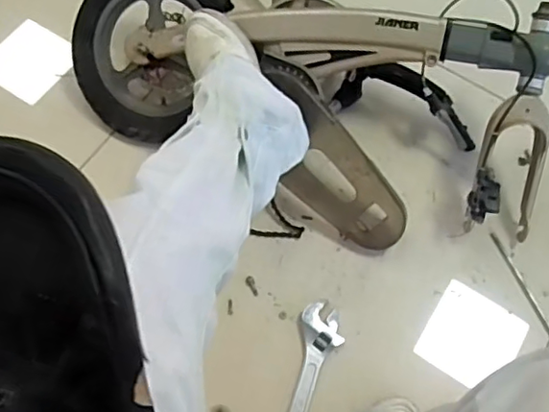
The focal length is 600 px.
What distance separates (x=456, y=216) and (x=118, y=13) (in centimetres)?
66.3

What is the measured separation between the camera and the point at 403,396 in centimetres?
87.0

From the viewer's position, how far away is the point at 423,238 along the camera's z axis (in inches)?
38.79

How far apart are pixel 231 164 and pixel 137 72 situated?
0.47 metres

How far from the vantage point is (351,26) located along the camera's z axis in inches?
36.63

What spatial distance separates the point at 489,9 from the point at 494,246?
0.38 metres

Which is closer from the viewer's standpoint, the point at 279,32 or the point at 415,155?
the point at 279,32

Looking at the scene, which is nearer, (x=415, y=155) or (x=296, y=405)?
(x=296, y=405)

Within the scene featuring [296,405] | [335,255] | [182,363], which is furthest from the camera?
[335,255]

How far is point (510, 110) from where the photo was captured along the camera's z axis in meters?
0.90

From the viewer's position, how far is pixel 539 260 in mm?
974

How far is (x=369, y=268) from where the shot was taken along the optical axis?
3.163 ft

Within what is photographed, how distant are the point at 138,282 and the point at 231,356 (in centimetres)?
50.9

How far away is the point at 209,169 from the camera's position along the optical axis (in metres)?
0.63

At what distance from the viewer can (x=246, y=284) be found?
95.2 centimetres

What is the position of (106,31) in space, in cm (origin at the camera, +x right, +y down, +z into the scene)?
(-28.5, -29.6, 103.7)

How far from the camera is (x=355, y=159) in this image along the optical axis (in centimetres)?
92.6

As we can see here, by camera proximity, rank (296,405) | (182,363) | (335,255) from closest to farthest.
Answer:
(182,363), (296,405), (335,255)

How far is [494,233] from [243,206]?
0.53 m

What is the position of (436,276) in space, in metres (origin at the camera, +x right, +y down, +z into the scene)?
(0.261, 0.113, 0.955)

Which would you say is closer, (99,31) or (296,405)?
(296,405)

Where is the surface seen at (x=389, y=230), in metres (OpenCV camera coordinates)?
(0.183, 0.040, 0.946)

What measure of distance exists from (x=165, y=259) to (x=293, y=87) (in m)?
0.54
